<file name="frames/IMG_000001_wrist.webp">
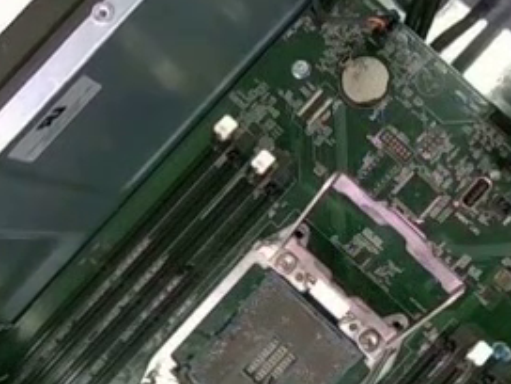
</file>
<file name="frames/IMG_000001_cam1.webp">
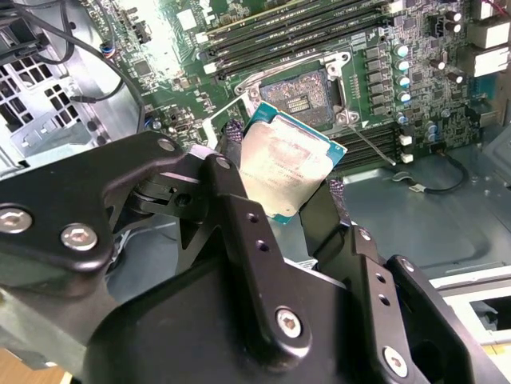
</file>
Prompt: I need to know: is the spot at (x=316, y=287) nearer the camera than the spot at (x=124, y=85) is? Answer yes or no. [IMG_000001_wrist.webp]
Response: No.

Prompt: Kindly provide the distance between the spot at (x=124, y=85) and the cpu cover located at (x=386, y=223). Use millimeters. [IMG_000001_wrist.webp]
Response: 133

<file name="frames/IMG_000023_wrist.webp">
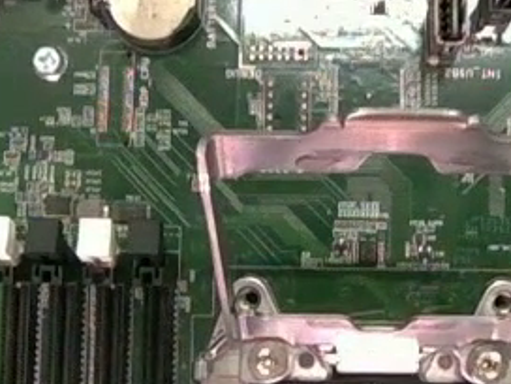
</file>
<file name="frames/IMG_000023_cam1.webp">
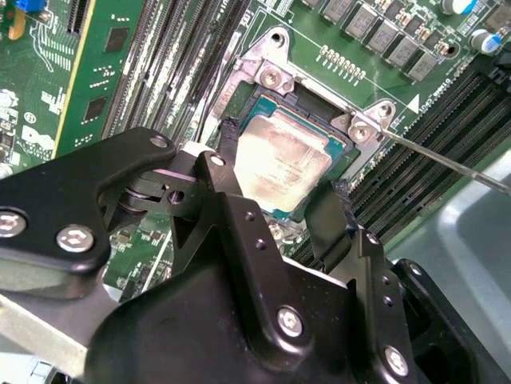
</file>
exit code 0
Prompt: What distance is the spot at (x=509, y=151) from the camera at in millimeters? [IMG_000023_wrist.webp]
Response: 161

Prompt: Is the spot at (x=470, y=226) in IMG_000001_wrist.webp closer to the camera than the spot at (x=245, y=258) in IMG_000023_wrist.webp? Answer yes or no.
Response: No.

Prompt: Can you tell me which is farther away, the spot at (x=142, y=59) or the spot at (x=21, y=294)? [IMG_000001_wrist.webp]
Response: spot at (x=21, y=294)

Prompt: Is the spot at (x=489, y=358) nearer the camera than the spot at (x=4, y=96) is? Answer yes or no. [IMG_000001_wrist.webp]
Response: No.

